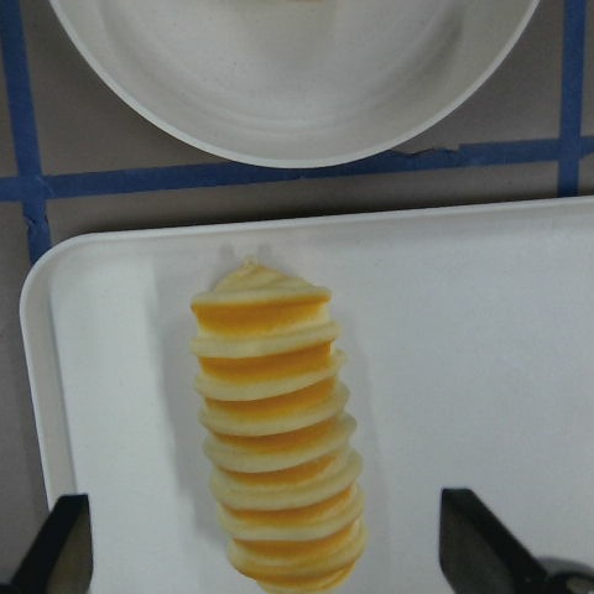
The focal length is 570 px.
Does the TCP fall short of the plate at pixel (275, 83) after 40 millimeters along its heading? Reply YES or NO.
YES.
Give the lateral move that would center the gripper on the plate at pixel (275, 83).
Right by 11 millimeters.
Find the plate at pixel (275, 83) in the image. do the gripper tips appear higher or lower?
Lower.
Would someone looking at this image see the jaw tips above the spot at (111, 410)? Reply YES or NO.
NO.
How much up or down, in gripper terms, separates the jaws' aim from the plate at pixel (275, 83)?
Up by 140 millimeters.
